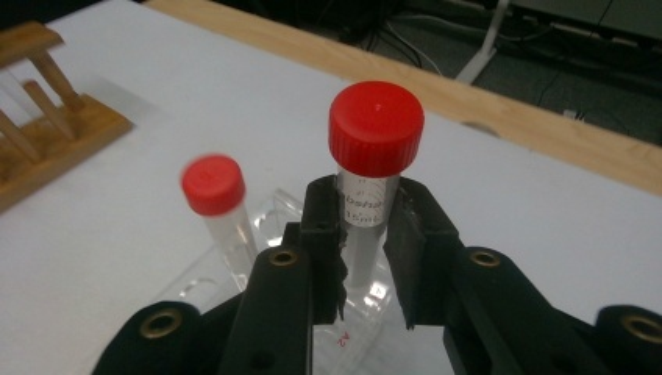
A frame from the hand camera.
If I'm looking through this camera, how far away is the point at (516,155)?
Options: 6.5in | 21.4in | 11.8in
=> 11.8in
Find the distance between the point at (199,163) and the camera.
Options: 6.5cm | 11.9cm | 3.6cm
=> 11.9cm
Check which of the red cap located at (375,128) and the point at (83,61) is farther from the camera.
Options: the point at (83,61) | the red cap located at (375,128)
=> the point at (83,61)
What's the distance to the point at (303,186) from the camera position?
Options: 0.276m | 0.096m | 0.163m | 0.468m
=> 0.276m
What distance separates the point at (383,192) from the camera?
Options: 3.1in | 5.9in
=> 3.1in
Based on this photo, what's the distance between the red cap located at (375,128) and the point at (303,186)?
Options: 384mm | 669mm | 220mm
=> 220mm
